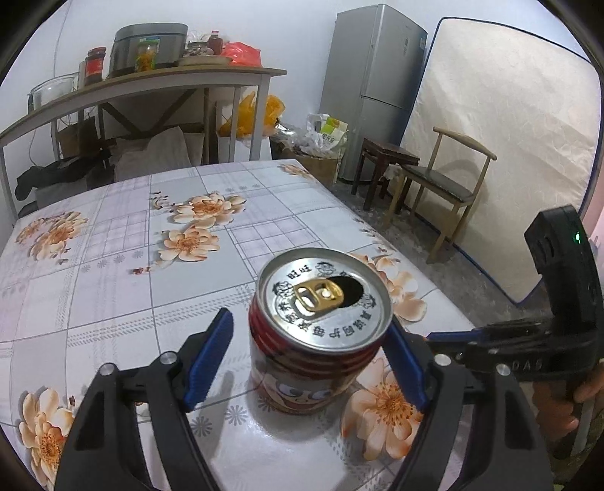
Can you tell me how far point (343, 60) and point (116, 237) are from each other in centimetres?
201.1

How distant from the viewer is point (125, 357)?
12.0 cm

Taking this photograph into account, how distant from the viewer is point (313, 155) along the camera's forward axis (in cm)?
131.2

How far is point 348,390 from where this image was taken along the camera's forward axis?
137 millimetres

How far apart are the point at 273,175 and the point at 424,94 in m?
1.64

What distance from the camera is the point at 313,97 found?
1730 millimetres

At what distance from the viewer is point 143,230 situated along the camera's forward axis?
0.24m

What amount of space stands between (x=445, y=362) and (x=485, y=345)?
0.07 meters

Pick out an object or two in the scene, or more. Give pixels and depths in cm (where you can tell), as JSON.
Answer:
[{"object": "chair", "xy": [445, 184], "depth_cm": 98.2}, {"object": "fridge", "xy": [373, 74], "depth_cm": 122.4}, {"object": "shelf table", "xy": [151, 83], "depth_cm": 40.1}, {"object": "mattress", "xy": [509, 151]}, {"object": "floral table", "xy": [113, 264], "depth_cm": 18.6}, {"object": "stool", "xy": [384, 161], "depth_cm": 120.6}]

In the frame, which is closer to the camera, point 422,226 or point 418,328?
point 418,328

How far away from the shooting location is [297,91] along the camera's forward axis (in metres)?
1.65

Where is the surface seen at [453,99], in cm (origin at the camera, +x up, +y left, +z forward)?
(105.3, -102.6, 105.7)

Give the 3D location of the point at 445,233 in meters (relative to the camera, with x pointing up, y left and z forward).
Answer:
(0.100, -0.699, 0.977)

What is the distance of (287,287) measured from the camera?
9.5cm

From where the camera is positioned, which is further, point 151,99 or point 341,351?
point 151,99

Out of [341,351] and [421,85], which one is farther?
[421,85]

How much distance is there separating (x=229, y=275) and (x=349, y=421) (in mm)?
158

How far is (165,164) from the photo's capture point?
96.2 centimetres
